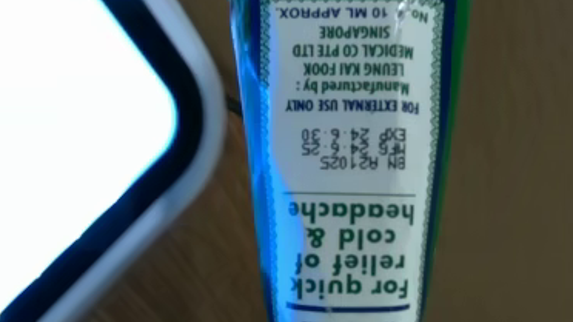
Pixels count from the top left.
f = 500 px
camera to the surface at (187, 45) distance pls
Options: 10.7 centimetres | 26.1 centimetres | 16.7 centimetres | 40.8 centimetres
10.7 centimetres
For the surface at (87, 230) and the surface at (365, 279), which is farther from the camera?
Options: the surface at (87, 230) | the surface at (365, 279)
the surface at (87, 230)
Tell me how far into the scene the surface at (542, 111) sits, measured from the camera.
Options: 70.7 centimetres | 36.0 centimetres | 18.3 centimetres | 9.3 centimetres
18.3 centimetres
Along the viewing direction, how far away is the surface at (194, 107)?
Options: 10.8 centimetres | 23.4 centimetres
10.8 centimetres
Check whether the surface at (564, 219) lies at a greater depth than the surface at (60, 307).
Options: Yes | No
Yes
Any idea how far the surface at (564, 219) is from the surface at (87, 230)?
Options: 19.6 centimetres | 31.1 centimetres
19.6 centimetres
